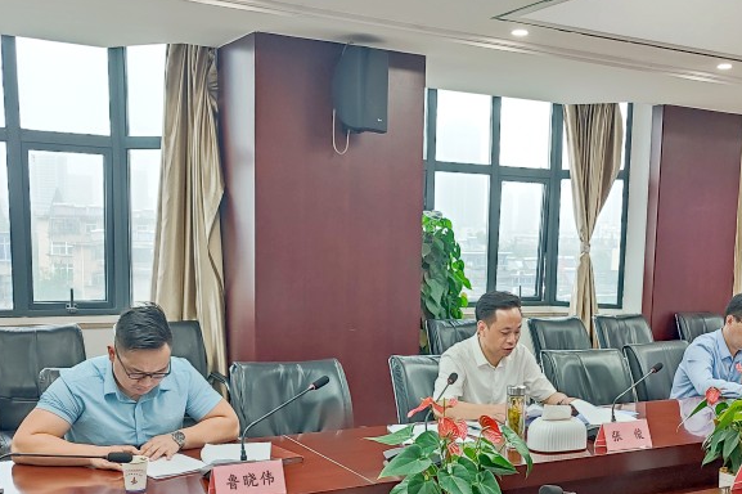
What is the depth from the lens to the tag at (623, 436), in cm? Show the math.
Edge pixels: (595, 442), (651, 436)
True span parallel to the image plane ≈ 21.2 cm
Span in pixels = sqrt((651 - 595)^2 + (442 - 436)^2) = 56 px
Focal length ≈ 930 px
Distance from the camera = focal length * true span / span in pixels = 930 * 21.2 / 56 = 352.1 cm
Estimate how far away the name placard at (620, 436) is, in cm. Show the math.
Edge pixels: (595, 442), (651, 436)
True span parallel to the image plane ≈ 21.2 cm
Span in pixels = sqrt((651 - 595)^2 + (442 - 436)^2) = 56 px
Distance from the camera = focal length * true span / span in pixels = 930 * 21.2 / 56 = 352.1 cm
